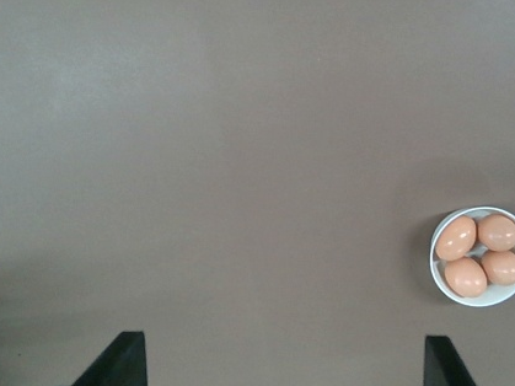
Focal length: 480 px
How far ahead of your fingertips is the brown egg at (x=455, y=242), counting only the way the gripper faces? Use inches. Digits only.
14.6
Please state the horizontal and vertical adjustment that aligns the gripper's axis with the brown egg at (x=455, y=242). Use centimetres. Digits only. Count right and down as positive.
[+16.8, +6.5]
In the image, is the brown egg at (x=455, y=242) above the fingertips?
yes
